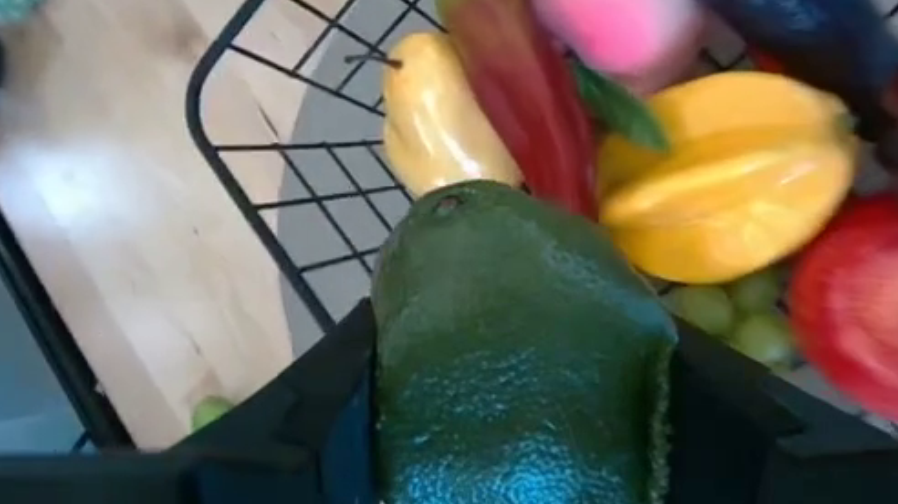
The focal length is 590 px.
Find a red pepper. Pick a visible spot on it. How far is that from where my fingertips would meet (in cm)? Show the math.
Where the fingertips would meet: at (505, 324), depth ≈ 10.9 cm
Red pepper: at (515, 64), depth ≈ 20.6 cm
Ahead = object depth - fingertip depth = 20.6 - 10.9 = 9.7 cm
Right of the fingertips ≈ 1.3 cm
Down from the fingertips ≈ -7.4 cm
Total distance = √(ahead² + right² + down²) = √(9.7² + 1.3² + (-7.4)²) = 12.3 cm
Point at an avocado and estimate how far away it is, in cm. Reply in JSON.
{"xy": [528, 333], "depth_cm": 7.9}
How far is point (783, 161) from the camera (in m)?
0.18
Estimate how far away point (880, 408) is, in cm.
18.8
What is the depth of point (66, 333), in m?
0.43
